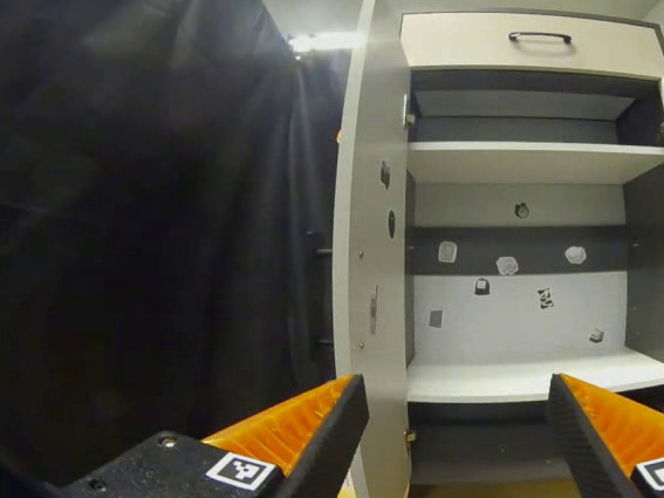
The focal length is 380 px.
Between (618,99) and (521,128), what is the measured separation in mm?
254

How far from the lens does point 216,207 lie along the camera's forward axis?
83.1cm

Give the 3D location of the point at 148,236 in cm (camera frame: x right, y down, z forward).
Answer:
(-34.6, -1.7, 63.5)

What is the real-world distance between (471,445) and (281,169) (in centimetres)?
95.2

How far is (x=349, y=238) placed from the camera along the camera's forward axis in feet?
1.133

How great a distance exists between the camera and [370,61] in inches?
14.78

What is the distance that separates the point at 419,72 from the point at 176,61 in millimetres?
482

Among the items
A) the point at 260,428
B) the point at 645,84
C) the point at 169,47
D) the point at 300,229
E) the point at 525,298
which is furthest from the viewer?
the point at 300,229

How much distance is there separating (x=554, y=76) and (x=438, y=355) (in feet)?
2.375

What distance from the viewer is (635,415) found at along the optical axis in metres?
0.082

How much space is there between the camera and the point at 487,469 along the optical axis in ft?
1.801

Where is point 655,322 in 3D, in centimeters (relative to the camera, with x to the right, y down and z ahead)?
(58.9, 18.5, 50.3)

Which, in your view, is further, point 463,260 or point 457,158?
point 463,260

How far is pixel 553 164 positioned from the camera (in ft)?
1.927

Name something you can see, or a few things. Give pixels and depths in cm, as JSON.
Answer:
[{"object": "shoe cabinet", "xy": [532, 256], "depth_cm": 74.7}]

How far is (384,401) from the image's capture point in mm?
447

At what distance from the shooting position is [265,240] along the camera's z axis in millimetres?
1025

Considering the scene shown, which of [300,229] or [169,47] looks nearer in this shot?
[169,47]
